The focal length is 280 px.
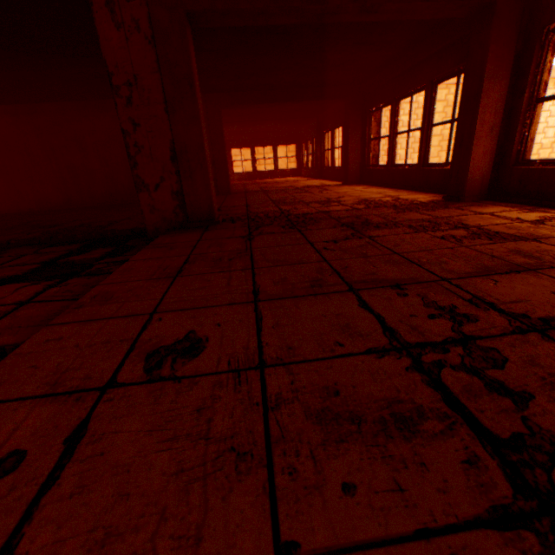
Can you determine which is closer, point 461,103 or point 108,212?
point 461,103

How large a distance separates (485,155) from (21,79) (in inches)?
332

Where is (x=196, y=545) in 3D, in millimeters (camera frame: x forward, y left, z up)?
(553, 162, -533)

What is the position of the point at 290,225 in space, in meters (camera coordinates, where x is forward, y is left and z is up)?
(3.44, -0.17, 0.64)

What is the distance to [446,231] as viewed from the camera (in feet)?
8.67

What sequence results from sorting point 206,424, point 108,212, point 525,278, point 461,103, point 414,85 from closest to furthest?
1. point 206,424
2. point 525,278
3. point 461,103
4. point 414,85
5. point 108,212

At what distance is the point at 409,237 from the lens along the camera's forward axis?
8.41 feet

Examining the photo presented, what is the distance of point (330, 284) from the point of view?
1.69 meters

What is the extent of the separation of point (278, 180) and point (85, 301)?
564 inches

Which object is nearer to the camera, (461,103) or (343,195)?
(461,103)

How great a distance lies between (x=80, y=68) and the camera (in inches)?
202

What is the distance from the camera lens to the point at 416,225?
300 cm

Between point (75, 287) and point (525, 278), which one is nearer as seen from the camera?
point (525, 278)

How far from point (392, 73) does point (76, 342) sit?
7821mm

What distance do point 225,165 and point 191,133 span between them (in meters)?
5.01

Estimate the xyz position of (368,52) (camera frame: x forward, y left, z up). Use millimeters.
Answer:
(5453, -1781, 4422)

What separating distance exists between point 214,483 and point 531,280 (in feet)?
6.10

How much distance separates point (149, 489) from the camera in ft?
2.16

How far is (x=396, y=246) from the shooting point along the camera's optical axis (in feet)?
7.60

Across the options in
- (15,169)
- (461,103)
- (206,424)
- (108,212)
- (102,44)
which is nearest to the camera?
(206,424)

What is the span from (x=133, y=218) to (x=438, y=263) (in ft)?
16.7

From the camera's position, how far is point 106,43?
3068 mm

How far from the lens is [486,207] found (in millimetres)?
3627
